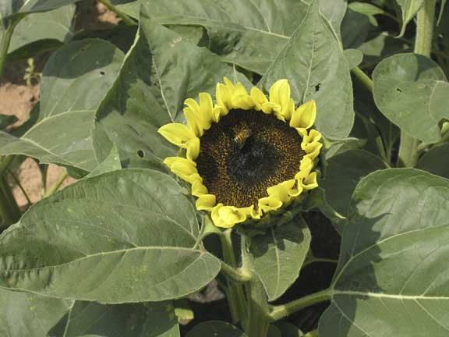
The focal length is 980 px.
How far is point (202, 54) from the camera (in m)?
0.73
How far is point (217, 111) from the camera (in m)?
0.66
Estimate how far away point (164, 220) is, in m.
0.67
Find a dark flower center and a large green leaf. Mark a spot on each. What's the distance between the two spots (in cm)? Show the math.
Dark flower center: pixel (247, 156), depth ≈ 65.7 cm
Large green leaf: pixel (153, 94), depth ≈ 72.4 cm
Gap in the image plane ≈ 8.2 cm
Depth gap = 72.4 − 65.7 = 6.7 cm
Total distance = √(gap in the image plane² + depth gap²) = √(8.2² + 6.7²) = 10.6 cm
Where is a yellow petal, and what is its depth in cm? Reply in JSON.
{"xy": [281, 96], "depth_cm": 65.4}
